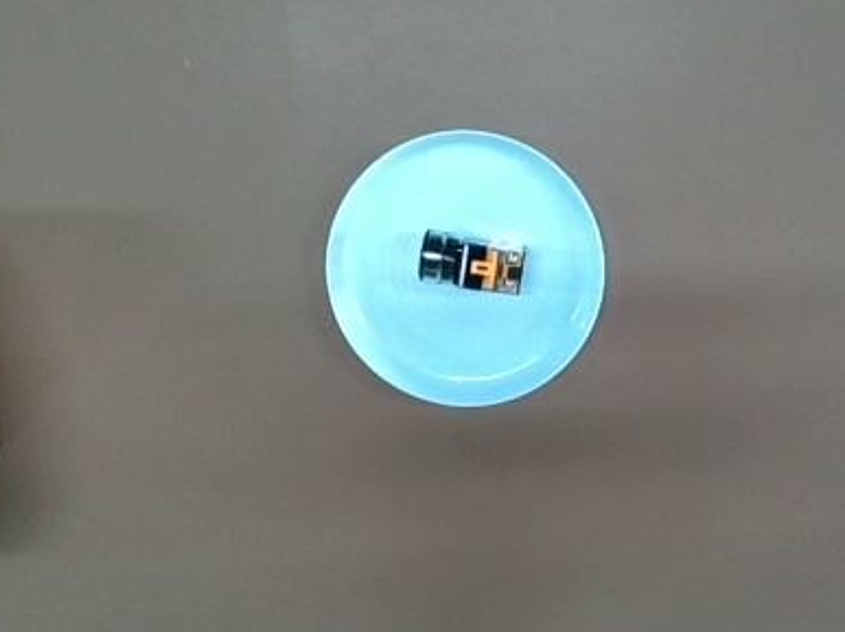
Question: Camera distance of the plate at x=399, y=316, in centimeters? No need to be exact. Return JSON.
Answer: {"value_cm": 59}

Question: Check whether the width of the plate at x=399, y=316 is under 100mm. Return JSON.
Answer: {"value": false}

